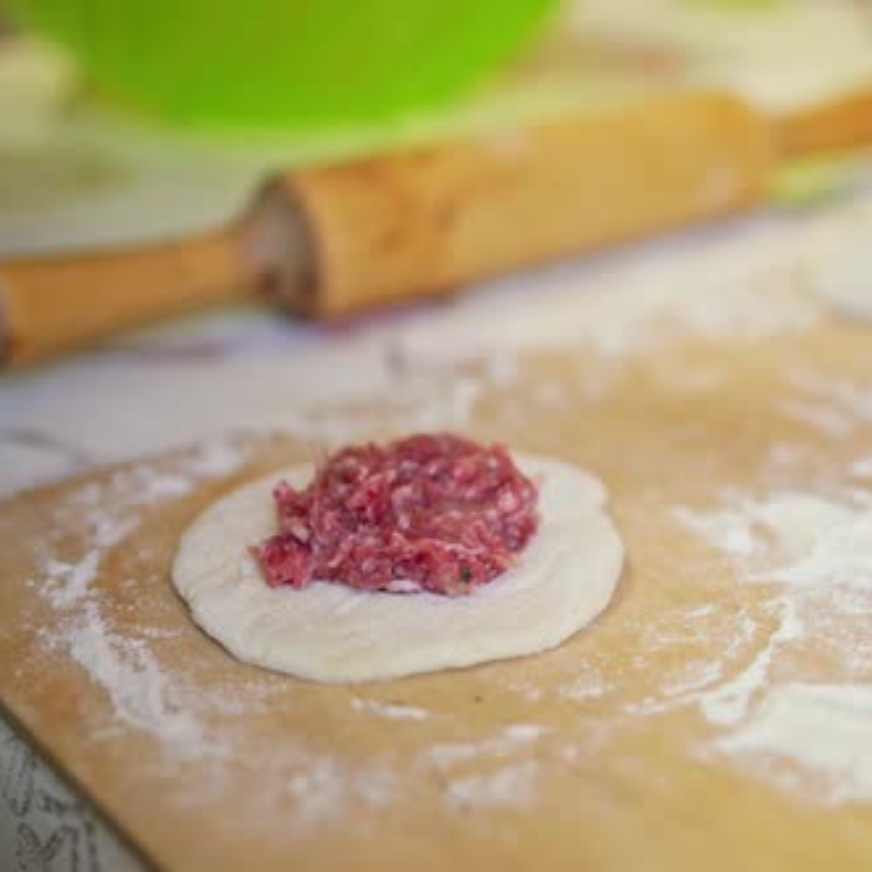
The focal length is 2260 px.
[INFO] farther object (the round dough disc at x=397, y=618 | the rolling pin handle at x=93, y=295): The rolling pin handle
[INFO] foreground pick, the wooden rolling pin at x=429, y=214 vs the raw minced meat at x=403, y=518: The raw minced meat
